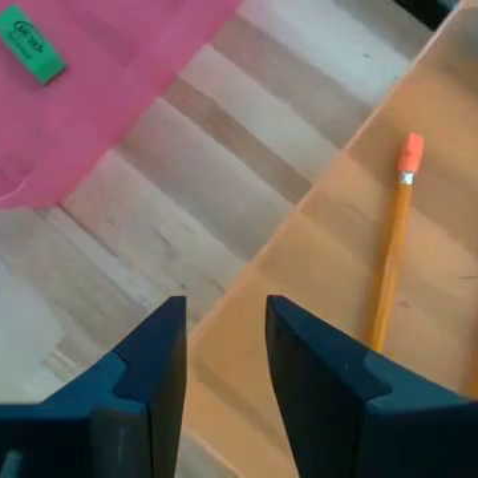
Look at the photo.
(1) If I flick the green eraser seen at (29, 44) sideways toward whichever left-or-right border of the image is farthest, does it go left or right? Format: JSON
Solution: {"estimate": "right"}
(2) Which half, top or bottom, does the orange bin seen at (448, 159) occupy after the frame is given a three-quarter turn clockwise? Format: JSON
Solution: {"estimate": "top"}
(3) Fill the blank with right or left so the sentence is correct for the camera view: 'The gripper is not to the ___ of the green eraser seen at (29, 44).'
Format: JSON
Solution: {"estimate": "left"}
